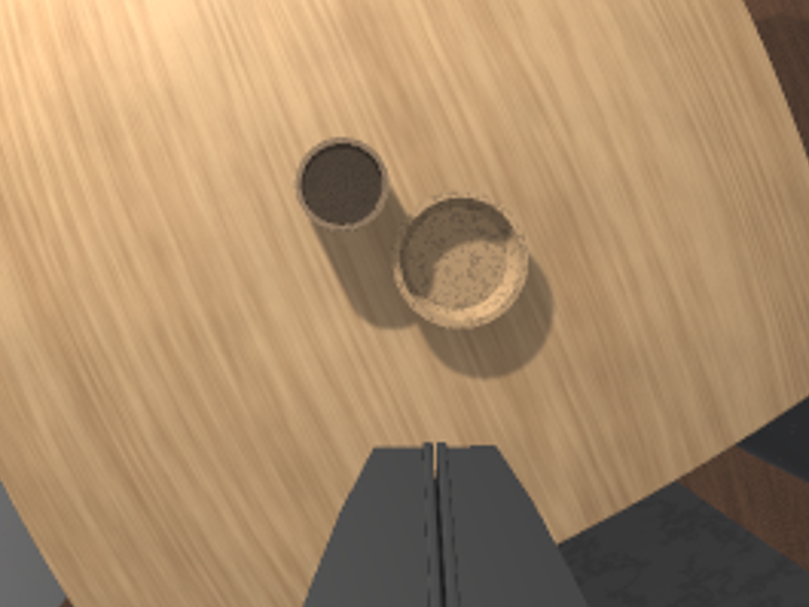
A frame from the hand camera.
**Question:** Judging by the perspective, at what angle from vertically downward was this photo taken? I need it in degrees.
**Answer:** 8

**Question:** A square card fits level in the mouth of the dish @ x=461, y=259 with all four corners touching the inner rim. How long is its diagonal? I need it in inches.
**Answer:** 2.6

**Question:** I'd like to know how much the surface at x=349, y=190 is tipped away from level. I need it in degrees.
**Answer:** 0

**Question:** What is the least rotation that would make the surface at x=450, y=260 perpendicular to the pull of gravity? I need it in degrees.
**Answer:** 0

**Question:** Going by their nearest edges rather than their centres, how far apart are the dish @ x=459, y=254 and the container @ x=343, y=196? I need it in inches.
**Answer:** 0.5

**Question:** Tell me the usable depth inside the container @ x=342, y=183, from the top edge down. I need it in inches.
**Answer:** 0.8

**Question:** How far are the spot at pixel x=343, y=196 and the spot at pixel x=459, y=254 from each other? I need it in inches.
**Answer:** 2.8

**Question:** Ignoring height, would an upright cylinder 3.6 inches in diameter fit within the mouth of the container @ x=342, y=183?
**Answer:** No.

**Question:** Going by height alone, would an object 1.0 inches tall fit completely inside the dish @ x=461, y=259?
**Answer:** No.

